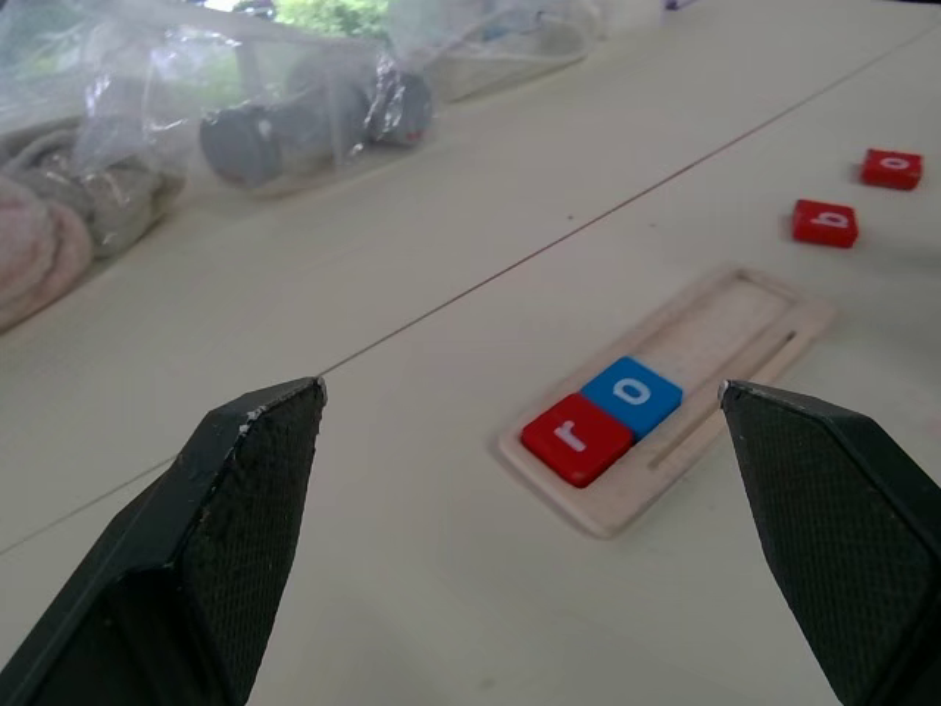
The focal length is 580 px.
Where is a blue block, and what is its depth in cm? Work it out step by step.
Position in the image: (628, 390)
Edges: (606, 371), (664, 418)
Apparent size = √((664 − 606)² + (418 − 371)²) = 75 px
Real size ≈ 2.9 cm
Distance = focal length × real size / apparent size = 580 × 2.9 / 75 = 22.4 cm
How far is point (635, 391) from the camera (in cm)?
22.5
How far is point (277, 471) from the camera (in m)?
0.079
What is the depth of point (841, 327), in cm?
24.9
